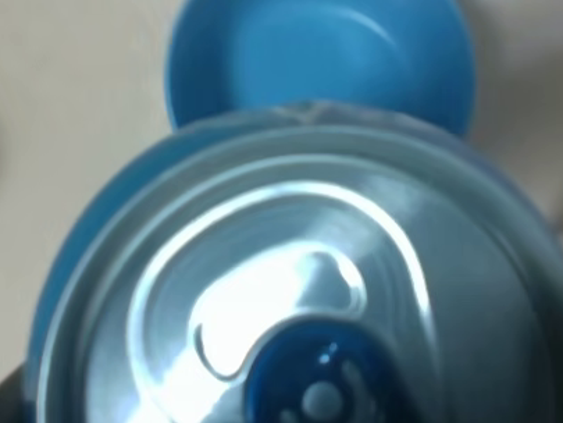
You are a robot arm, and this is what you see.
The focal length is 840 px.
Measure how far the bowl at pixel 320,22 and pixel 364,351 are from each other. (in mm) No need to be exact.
285 mm
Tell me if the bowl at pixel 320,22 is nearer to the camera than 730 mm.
Yes
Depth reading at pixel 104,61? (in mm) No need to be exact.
365 mm
